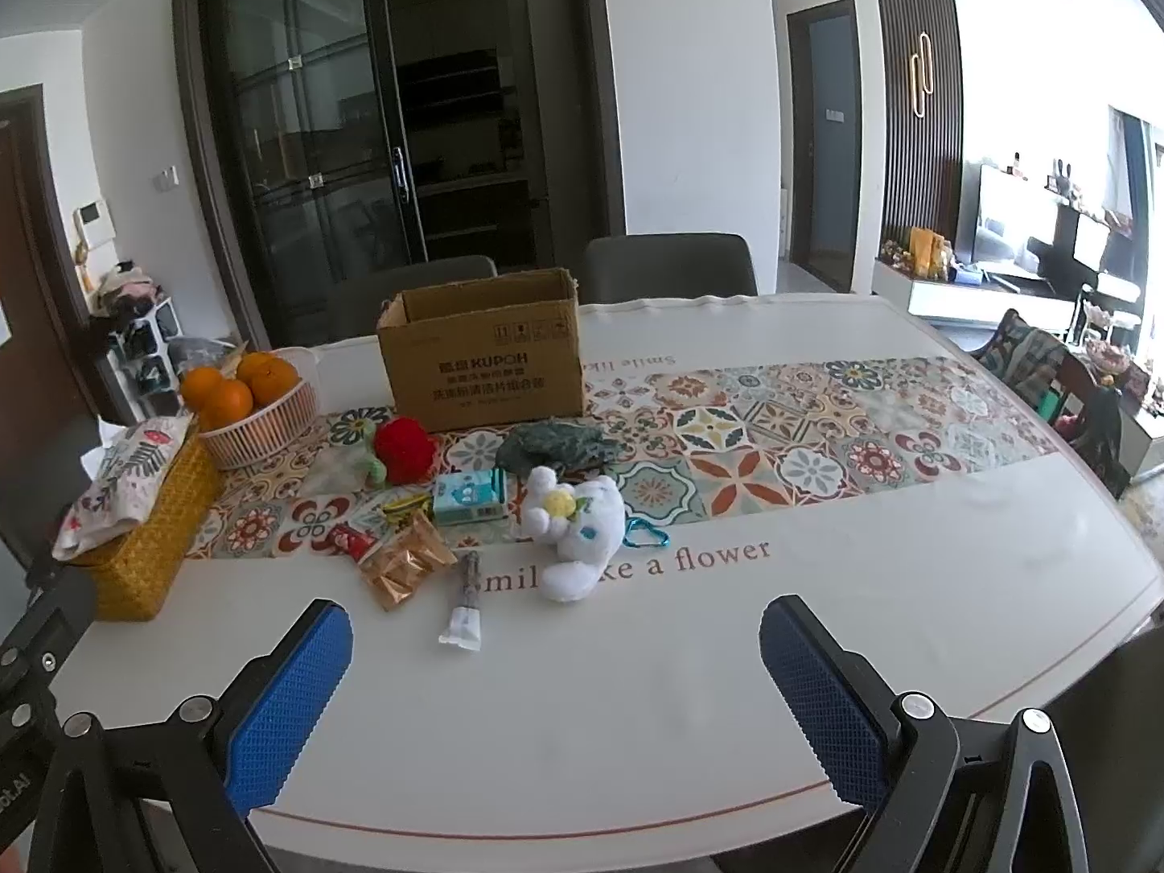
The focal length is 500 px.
Q1. For a two-finger grasp, how wide is the teal tissue pack at (471, 498) (mm)? Format: JSON
A1. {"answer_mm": 53}

Q2. longest dimension the teal tissue pack at (471, 498)
Answer in mm. Format: JSON
A2. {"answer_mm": 75}

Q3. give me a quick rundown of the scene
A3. A white dining table with a patterned tile-style strip holds a cardboard box, a fruit basket, a woven basket and a cluster of small items including a plush toy and some packets. Two blue-padded gripper jaws are in the foreground. Behind the table are dark chairs, a glass sliding door and a bright living area off to the right.

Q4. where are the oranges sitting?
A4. in the white plastic basket

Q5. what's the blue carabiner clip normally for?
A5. It's used to hook things together, like attaching keys or a toy to a bag.

